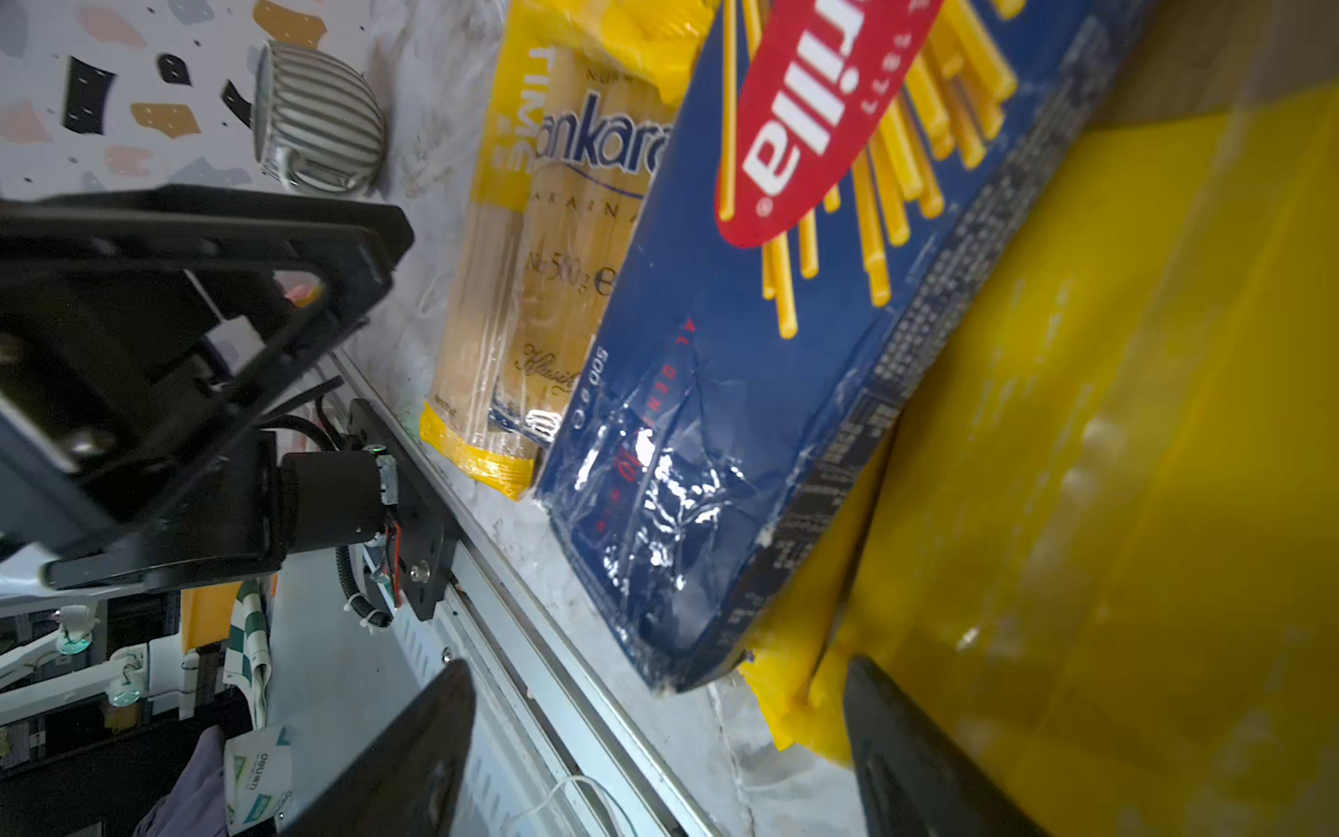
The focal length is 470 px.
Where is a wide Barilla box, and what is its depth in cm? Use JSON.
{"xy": [876, 129], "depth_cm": 8.5}
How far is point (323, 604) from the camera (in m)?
0.472
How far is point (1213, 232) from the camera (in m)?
0.072
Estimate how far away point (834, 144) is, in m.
0.089
